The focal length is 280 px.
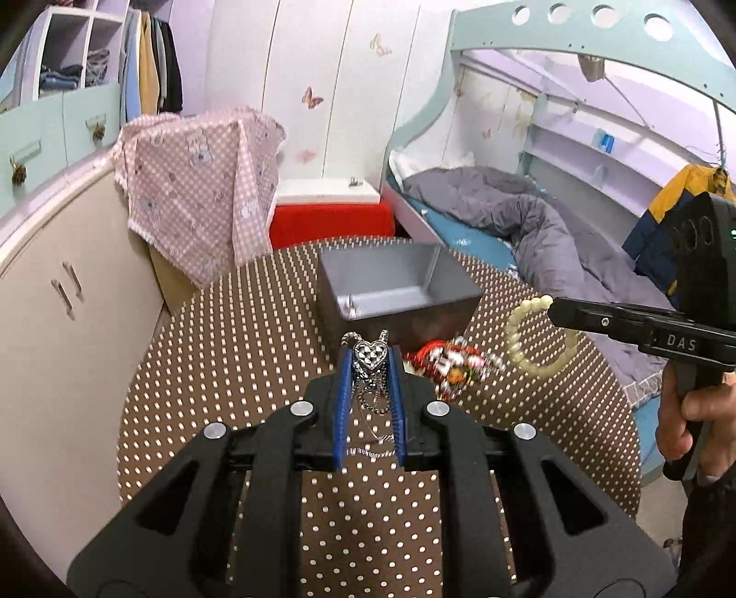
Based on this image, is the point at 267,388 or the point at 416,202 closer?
the point at 267,388

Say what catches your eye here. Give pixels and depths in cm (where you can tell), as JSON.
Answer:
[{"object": "gray box", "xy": [396, 285], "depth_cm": 33.8}, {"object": "silver necklace", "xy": [369, 358]}, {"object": "bead ring", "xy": [538, 336]}]

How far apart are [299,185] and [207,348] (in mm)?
1413

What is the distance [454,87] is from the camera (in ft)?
4.710

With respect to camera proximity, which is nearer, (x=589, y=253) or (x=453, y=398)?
(x=453, y=398)

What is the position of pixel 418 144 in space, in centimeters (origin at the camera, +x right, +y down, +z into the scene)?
(31.1, -89.3, 163.6)

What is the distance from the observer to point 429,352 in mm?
269

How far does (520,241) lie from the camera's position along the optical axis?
3.589ft

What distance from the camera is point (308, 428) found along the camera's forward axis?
0.237ft

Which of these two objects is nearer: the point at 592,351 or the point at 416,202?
the point at 592,351

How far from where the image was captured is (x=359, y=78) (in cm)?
129.8

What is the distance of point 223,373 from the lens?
0.219m

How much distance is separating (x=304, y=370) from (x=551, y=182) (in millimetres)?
2221

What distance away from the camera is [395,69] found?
4.279ft

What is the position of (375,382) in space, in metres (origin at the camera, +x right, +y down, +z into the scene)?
(0.002, 0.040, 0.113)

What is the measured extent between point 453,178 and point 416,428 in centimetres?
159.3

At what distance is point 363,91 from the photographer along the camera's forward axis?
4.445 ft

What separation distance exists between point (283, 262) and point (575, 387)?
0.400m
